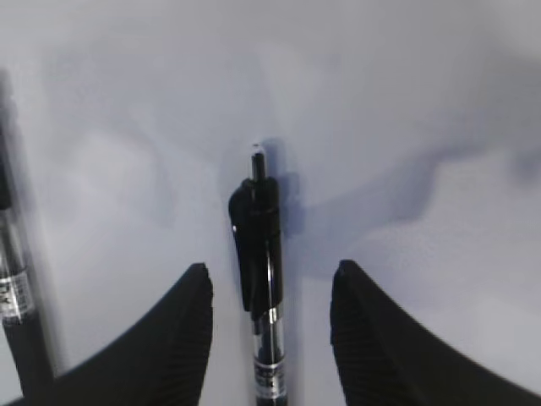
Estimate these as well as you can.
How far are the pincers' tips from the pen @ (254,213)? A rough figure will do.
2 cm in a straight line.
